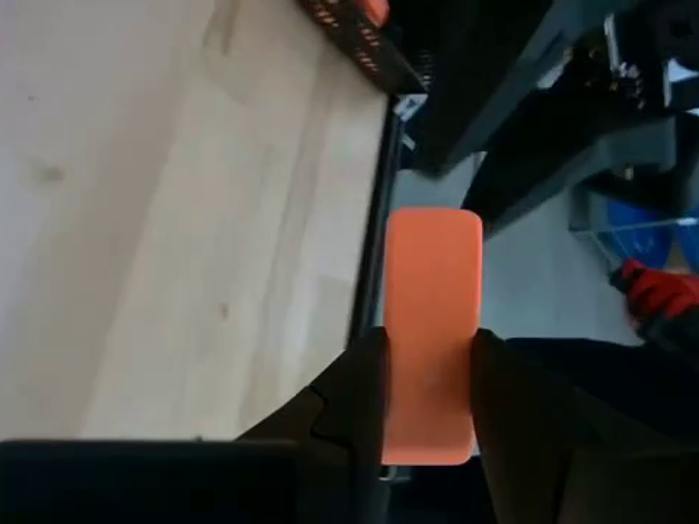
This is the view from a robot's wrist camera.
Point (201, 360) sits 29.8cm from the camera.
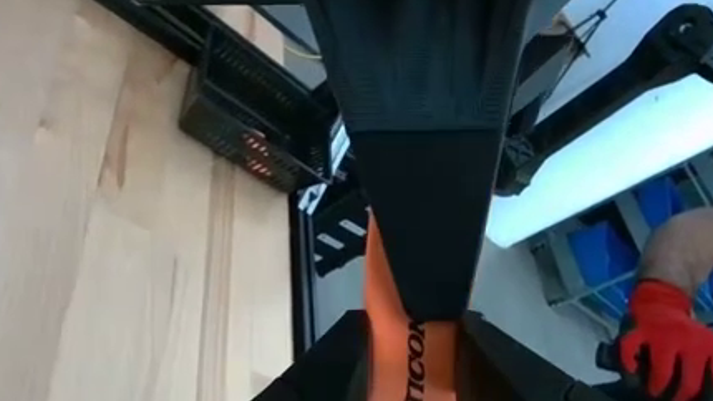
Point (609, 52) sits 361.7cm from the camera.
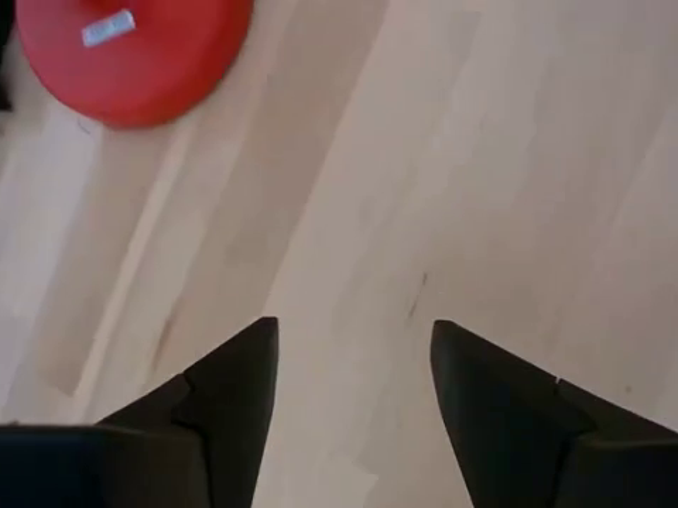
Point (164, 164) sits 26.8cm from the camera.
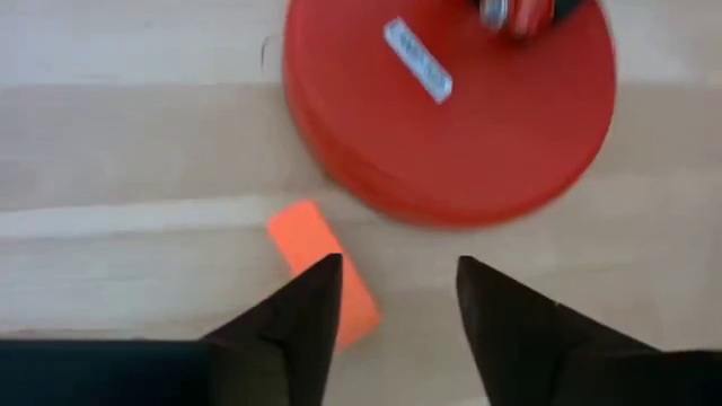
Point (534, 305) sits 7.3cm from the camera.
